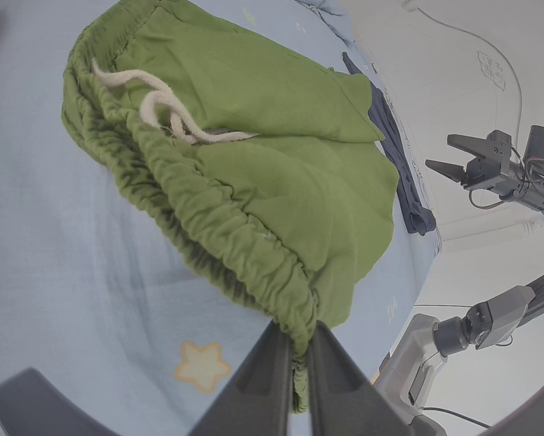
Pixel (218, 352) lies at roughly 11.3 cm from the camera.
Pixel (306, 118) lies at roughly 18.4 cm from the camera.
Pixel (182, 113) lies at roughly 10.6 cm from the camera.
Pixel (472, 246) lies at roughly 55.6 cm from the camera.
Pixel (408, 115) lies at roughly 72.9 cm from the camera.
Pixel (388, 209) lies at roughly 30.5 cm from the camera.
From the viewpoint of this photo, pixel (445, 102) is 57.5 cm away.
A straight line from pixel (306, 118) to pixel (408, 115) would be 91.7 cm long.
